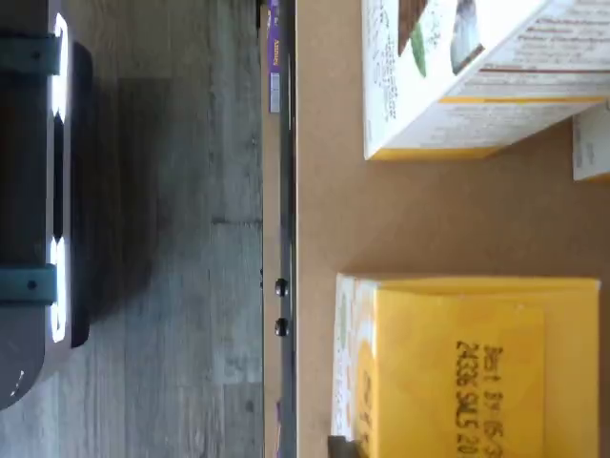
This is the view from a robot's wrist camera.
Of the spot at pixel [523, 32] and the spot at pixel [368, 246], the spot at pixel [368, 246] is lower.
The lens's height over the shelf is 0.243 metres.
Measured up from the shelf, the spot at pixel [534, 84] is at 0.108 metres.
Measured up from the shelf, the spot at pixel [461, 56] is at 0.117 metres.
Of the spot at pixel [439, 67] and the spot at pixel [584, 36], the spot at pixel [439, 67] is lower.
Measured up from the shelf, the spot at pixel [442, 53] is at 0.106 metres.
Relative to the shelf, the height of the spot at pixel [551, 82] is 0.110 metres.
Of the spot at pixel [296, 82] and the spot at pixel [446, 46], the spot at pixel [446, 46] is higher.
